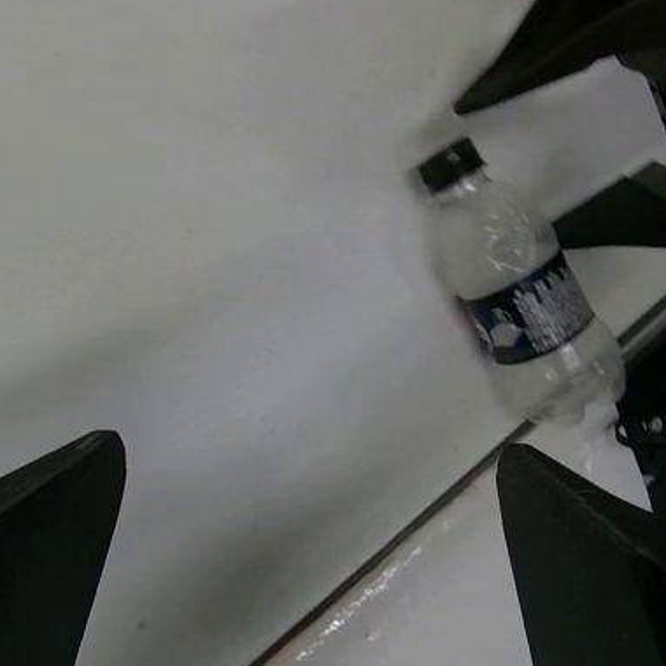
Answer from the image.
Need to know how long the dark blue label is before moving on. 0.056 meters
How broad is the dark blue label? 0.038 meters
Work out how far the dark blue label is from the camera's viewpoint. 0.343 meters
